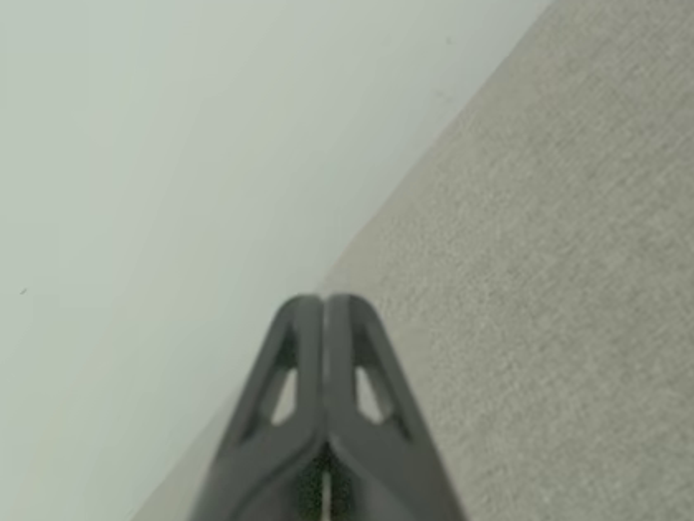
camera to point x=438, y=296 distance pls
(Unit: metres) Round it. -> 0.34 metres
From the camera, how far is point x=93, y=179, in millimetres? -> 685 millimetres
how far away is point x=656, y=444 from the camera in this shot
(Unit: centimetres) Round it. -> 21 centimetres
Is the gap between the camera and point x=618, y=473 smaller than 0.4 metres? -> yes
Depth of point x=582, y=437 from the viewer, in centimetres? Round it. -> 23 centimetres
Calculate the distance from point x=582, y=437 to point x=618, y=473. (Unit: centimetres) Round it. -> 2 centimetres
